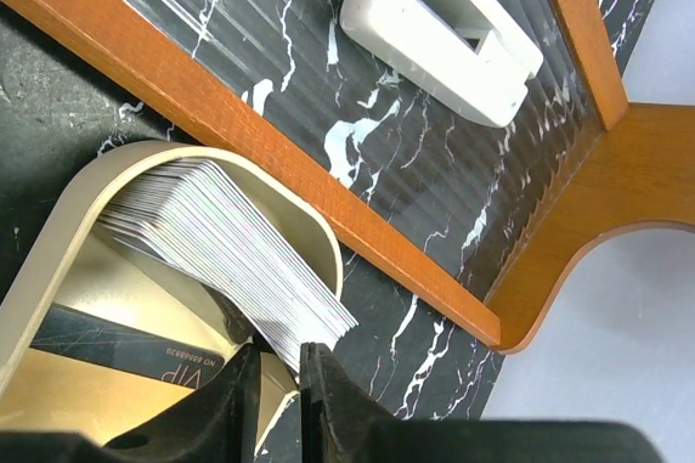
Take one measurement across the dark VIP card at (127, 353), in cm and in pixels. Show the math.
True size ≈ 1.7 cm
Endpoints: (122, 370), (135, 329)
Size in the image = √((135 - 122)² + (370 - 329)²) = 43 px
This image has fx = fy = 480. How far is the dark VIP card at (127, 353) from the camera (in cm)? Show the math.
Depth = focal length × true size / size in the image = 480 × 1.7 / 43 = 19.0 cm
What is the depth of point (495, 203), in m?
0.308
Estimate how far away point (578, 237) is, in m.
0.312
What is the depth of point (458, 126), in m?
0.261
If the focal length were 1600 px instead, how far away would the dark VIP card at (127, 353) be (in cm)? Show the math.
Depth = focal length × true size / size in the image = 1600 × 1.7 / 43 = 63.3 cm
